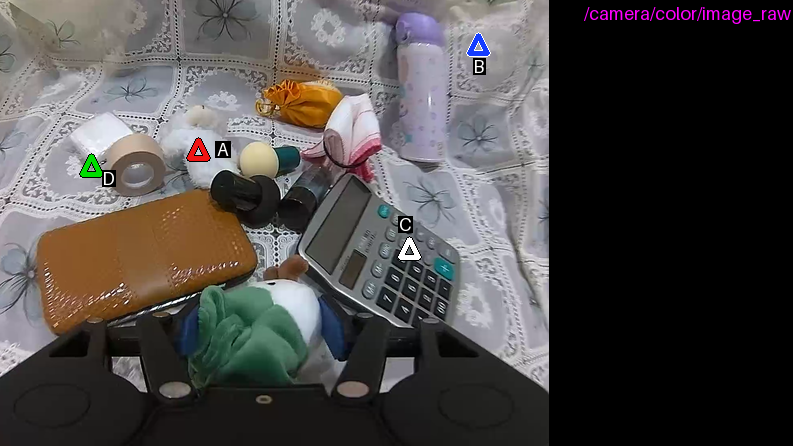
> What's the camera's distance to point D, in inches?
9.0 inches.
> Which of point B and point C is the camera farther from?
Point B.
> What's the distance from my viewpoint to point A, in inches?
9.3 inches.
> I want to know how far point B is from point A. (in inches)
15.0 inches.
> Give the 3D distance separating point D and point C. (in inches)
11.3 inches.
